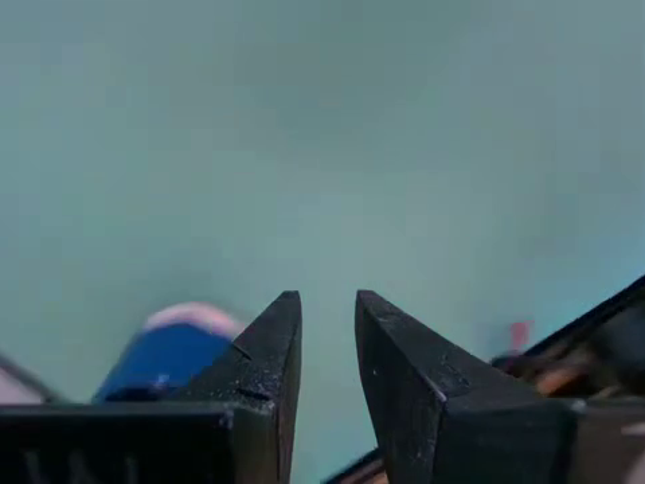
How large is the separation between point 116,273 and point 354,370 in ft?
0.67

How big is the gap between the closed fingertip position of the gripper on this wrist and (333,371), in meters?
0.26

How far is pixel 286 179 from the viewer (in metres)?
0.30

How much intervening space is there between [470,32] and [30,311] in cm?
38.7

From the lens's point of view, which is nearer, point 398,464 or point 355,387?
point 398,464

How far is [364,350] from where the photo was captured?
9.7 centimetres

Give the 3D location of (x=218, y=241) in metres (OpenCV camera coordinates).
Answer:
(-0.077, -0.001, 0.316)

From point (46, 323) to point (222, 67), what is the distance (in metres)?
0.26

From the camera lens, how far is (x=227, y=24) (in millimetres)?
260

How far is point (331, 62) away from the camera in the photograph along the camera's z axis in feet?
0.88

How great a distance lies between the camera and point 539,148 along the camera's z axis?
0.28 metres

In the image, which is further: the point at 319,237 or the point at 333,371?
the point at 333,371

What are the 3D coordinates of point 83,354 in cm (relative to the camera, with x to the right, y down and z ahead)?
(-20.6, 9.7, 36.2)

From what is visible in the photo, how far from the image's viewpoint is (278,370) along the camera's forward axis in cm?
6.6

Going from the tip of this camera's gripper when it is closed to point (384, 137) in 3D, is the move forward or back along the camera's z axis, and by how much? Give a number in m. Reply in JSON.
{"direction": "forward", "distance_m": 0.175}

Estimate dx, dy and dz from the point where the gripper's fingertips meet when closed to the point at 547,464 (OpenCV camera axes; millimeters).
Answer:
(18, 3, -67)

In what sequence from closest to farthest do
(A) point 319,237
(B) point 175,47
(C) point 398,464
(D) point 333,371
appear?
(C) point 398,464 → (B) point 175,47 → (A) point 319,237 → (D) point 333,371

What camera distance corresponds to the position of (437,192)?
297 mm

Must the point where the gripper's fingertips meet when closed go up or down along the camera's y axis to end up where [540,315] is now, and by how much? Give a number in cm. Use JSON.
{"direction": "down", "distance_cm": 3.5}

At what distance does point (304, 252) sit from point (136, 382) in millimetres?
142

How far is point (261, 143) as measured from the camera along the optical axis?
0.944 ft

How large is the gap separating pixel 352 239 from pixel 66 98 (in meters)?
0.22

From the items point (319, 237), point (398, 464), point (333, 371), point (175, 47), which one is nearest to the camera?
point (398, 464)

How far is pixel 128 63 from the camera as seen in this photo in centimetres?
27.0

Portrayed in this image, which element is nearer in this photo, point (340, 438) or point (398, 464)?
point (398, 464)

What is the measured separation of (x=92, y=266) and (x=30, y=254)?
5.1cm

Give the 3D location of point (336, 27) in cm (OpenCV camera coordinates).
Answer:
(0.8, -12.8, 26.0)
